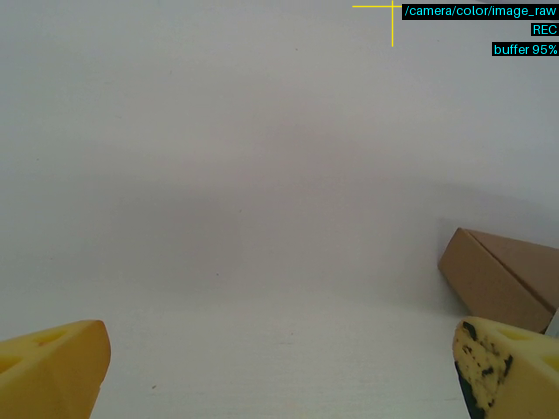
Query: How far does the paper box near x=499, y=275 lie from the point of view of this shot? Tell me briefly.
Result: That's 220mm.
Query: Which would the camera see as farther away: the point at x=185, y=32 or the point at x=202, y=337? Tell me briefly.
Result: The point at x=185, y=32 is the farther one.
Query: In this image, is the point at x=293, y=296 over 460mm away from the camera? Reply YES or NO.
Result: NO
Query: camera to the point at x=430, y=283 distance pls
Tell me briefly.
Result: Depth: 281mm.
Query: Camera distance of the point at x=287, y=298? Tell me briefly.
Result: Around 249mm.
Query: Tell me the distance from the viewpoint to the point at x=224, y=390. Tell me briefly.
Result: The camera is 216mm from the point at x=224, y=390.
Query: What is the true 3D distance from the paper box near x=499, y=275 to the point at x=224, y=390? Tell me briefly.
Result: Around 192mm.
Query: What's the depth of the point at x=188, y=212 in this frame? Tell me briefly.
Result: That's 258mm.
